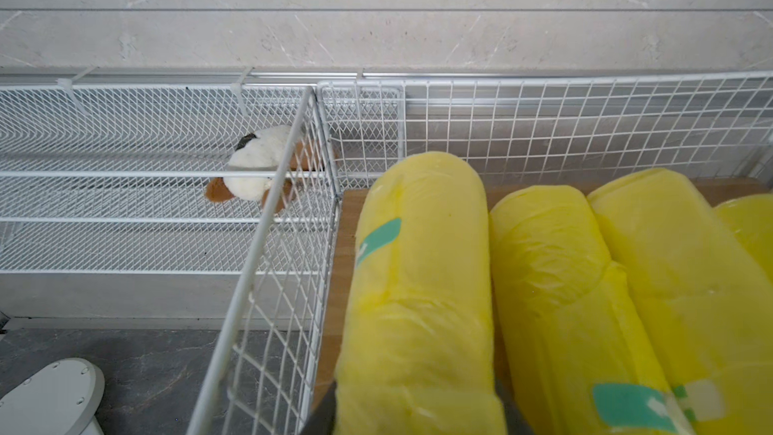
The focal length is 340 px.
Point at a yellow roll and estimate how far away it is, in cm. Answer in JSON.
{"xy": [574, 333], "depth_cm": 10.8}
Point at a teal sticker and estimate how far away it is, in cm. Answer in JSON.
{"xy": [630, 406], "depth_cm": 9.1}
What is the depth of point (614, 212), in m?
0.157
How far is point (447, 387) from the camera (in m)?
0.067
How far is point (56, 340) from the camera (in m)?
0.565
